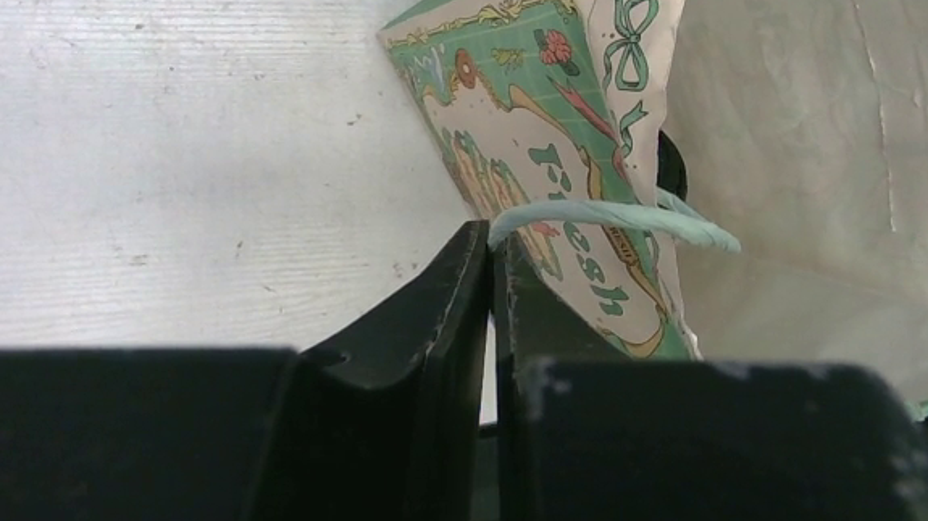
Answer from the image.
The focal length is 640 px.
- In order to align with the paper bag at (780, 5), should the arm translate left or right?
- right
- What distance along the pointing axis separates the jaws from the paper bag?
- roughly 15.1 cm
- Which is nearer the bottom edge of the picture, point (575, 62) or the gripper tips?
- the gripper tips
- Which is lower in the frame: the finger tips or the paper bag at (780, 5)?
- the finger tips
